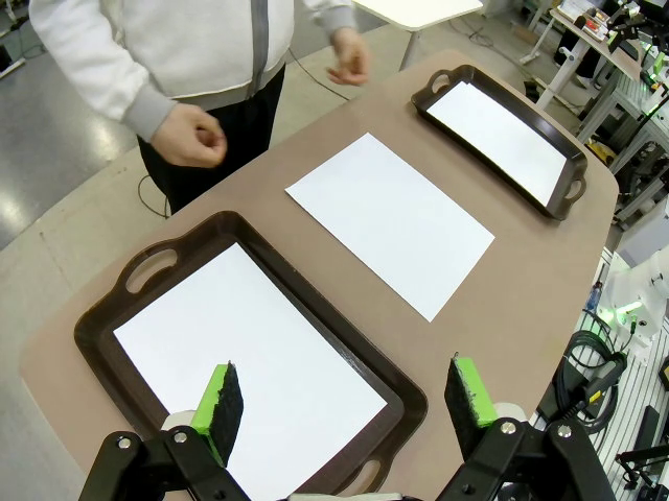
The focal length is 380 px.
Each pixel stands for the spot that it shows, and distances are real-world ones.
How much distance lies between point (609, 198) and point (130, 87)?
0.992m

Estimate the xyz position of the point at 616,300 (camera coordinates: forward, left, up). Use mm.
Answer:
(729, -684, -107)

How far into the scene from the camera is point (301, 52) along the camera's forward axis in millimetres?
2054

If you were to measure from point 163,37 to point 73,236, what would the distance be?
51.51 inches

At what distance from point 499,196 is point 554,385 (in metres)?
0.401

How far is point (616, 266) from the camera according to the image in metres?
0.788

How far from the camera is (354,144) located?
2.130 ft

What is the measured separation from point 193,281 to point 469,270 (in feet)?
1.356

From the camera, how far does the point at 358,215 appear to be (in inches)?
22.88

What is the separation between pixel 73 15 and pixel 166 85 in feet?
0.658

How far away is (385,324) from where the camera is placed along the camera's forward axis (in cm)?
50.9

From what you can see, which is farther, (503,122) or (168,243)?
(503,122)

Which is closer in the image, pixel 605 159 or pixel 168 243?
pixel 168 243

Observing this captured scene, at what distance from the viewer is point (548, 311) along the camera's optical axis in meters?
0.564

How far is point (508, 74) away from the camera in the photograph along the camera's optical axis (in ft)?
7.662

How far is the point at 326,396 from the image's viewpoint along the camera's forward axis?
1.470 ft

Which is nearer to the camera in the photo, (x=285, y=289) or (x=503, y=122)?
(x=285, y=289)

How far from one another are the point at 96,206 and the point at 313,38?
64.35 inches

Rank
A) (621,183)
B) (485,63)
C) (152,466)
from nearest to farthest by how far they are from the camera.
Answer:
(152,466)
(621,183)
(485,63)

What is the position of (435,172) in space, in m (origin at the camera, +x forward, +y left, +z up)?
(0.652, -0.184, 0.149)

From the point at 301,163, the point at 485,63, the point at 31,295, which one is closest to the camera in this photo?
the point at 301,163

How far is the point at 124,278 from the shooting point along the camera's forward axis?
1.459ft

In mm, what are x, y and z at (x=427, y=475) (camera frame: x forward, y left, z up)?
(423, -122, -285)
